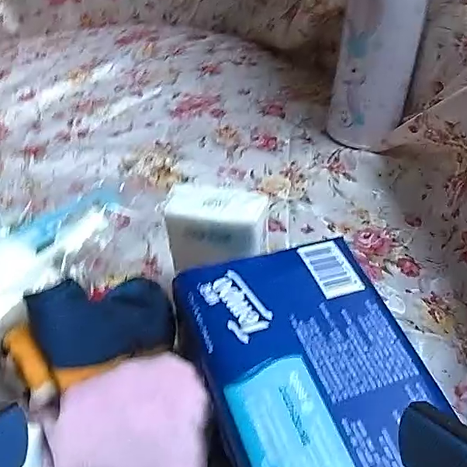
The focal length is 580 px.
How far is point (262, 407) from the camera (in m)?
0.239
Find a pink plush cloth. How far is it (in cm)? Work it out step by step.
Location: (127, 445)
Opposite edges: (48, 447), (206, 455)
Size in the image = √((206 - 48)² + (455 - 447)²) = 158 px
Actual size ≈ 7.0 cm
Distance = focal length × actual size / size in the image = 580 × 7.0 / 158 = 25.7 cm
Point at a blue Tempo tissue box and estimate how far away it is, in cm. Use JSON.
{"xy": [313, 375], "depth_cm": 24.9}
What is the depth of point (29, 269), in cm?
29.9
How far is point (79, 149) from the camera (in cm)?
49.2
